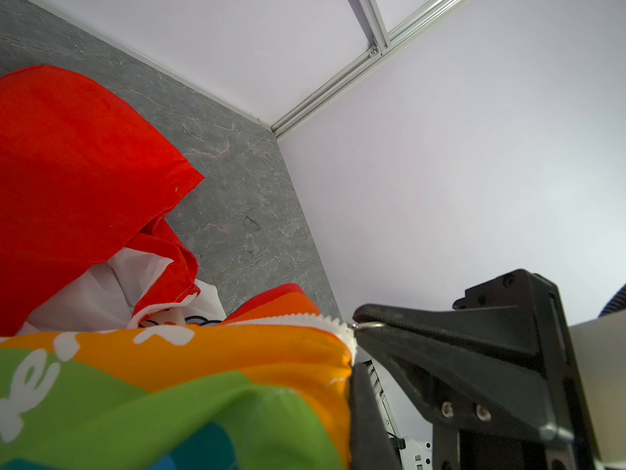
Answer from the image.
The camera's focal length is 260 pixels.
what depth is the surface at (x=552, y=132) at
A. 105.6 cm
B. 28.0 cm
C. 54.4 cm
C
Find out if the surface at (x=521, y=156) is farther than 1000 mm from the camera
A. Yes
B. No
B
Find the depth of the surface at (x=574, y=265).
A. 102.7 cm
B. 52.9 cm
B
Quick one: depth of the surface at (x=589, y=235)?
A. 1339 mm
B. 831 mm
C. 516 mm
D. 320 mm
C
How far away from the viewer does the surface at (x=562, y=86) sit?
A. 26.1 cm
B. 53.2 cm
B
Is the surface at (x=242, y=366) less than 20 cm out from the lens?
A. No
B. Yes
B
